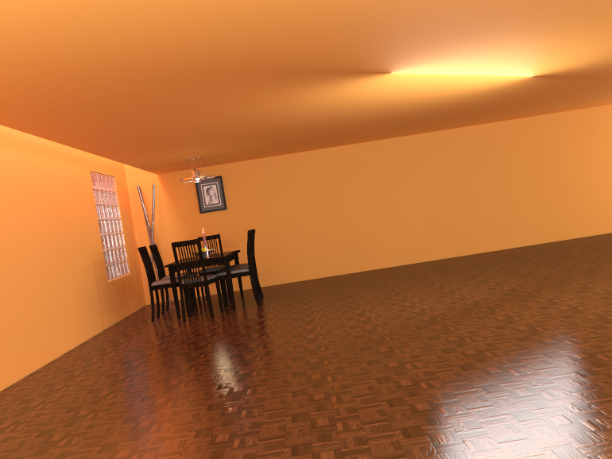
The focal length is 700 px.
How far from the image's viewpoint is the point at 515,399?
9.28 ft

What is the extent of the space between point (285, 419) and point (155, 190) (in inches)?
268

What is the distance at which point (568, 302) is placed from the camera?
4.80m

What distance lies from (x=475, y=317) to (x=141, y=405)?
232 centimetres

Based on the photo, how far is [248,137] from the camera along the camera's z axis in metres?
7.01

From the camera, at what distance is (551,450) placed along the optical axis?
2.24 meters

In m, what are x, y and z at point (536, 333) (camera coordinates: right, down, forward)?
(1.30, 0.59, 3.98)

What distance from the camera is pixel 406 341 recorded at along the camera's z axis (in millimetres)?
4324

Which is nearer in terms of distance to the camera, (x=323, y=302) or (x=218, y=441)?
(x=218, y=441)

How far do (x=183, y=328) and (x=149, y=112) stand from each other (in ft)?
8.08

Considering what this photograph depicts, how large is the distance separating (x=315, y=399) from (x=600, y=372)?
1.27 metres

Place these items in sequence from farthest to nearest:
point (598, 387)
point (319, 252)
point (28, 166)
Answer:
point (319, 252)
point (28, 166)
point (598, 387)

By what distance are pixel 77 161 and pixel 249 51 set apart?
4379 mm

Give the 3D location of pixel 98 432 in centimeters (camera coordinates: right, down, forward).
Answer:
(-98, 96, 331)

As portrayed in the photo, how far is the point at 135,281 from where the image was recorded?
907 centimetres

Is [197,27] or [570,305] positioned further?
[570,305]

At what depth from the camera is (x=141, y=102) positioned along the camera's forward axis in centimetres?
438

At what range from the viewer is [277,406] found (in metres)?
3.29

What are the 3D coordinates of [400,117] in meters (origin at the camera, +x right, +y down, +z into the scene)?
(0.97, -1.15, 7.26)

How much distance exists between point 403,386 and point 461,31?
1.91 m

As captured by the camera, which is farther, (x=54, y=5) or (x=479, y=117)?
(x=479, y=117)

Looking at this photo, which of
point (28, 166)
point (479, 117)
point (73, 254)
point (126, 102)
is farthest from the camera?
point (479, 117)

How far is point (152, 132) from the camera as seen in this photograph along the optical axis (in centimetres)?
567
